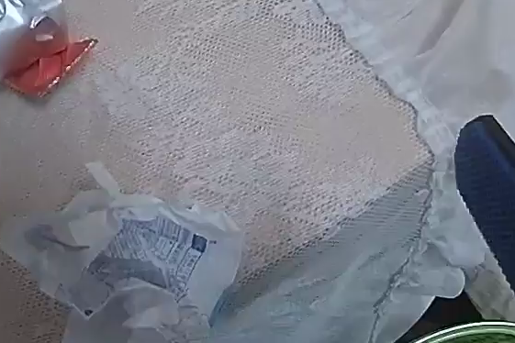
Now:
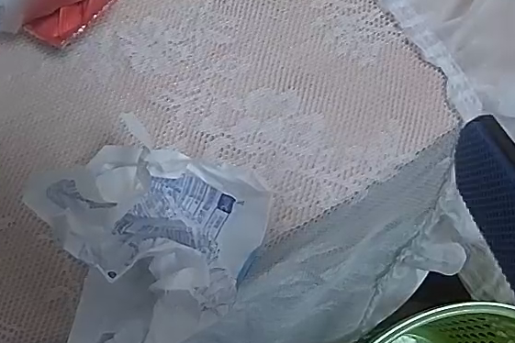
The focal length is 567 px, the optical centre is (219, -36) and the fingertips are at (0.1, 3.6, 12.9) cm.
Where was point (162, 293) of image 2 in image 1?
[132, 330]
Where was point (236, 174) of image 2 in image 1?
[206, 215]
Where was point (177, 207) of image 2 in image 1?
[149, 248]
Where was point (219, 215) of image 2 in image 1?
[193, 254]
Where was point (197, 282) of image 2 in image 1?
[165, 319]
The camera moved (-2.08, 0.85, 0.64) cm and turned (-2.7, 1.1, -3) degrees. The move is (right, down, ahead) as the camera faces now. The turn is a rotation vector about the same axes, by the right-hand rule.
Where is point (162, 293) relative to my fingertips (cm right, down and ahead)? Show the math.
Match in image 1: (132, 330)
Lens distortion: too large to triangulate
Estimated depth ≈ 16.4 cm
Right of the camera ≈ -1.9 cm
Down from the camera ≈ 10.9 cm
Offset = (right, down, depth) - fingertips = (-1.9, 10.9, 16.4) - (0.1, 3.6, 12.9) = (-2.0, 7.3, 3.5) cm
Would the fingertips close on that exact spot? no
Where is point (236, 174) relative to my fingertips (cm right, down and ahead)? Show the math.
Match in image 1: (206, 215)
Lens distortion: large, but it has little effect on this depth
Corrected for the turn = (206, 215) rotated by (2.7, -1.1, 3) degrees = (183, 183)
Shift in x = 183 - 236 = -53 px
Pixels from centre = 183 - 219 = -36 px
Depth = (focal length × move right - pixels from centre × move ahead) / shift = (567 × (-2.08) - (-36) × 0.64) / (-53) = (-1179.36 - (-23.04)) / (-53) = -1156.32 / (-53) = 21.8 cm
Right of the camera ≈ 0.7 cm
Down from the camera ≈ 8.6 cm
Offset = (right, down, depth) - fingertips = (0.7, 8.6, 21.8) - (0.1, 3.6, 12.9) = (0.6, 5.0, 8.9) cm
Would the fingertips close on that exact spot? no
